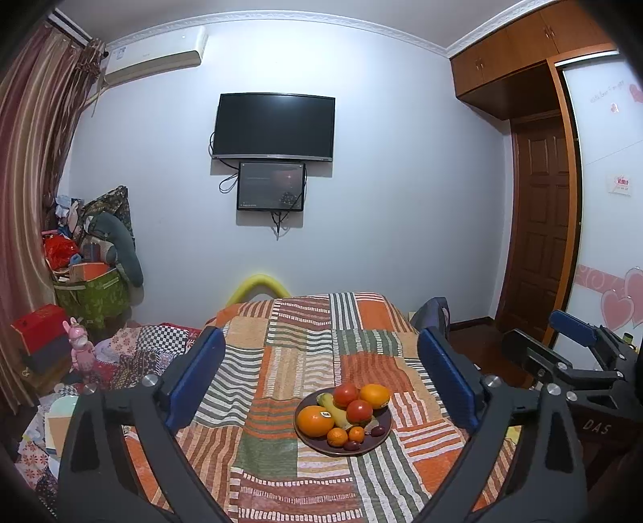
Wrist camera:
Work out which of the striped patchwork bedspread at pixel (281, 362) and the banana is closer to the camera.
the banana
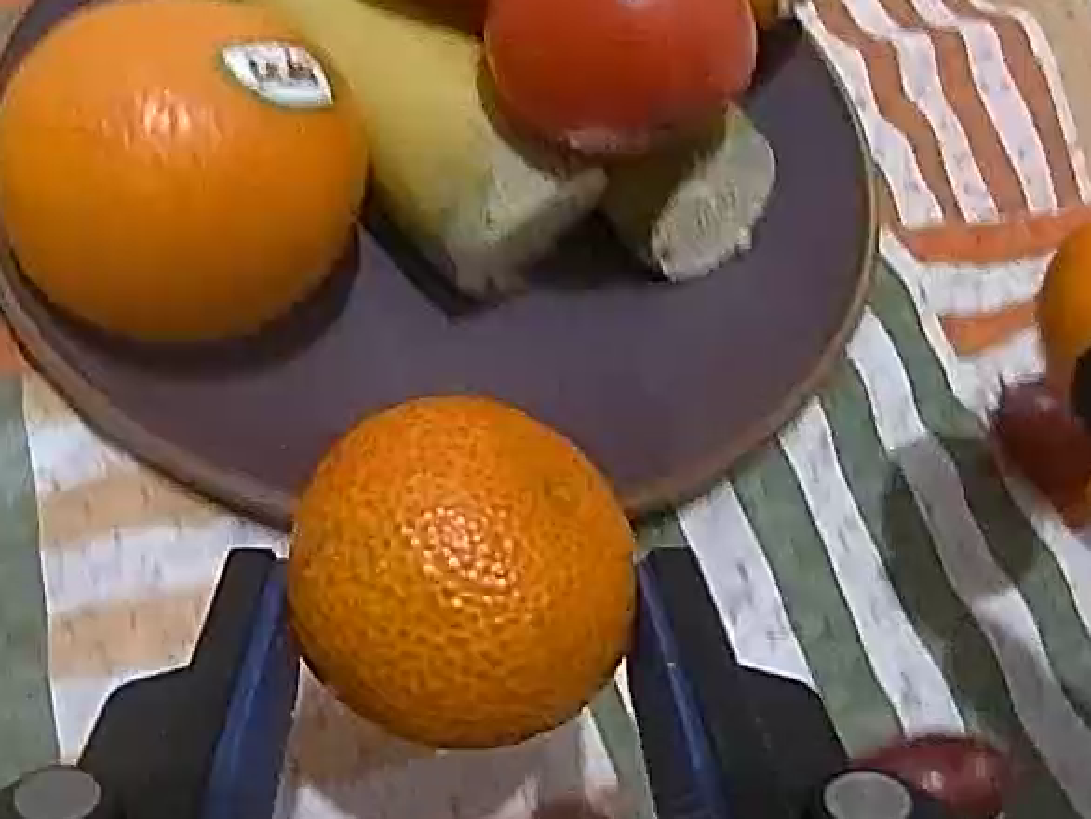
Work out which of the small mandarin and the dark plate is closer to the camera.
the small mandarin
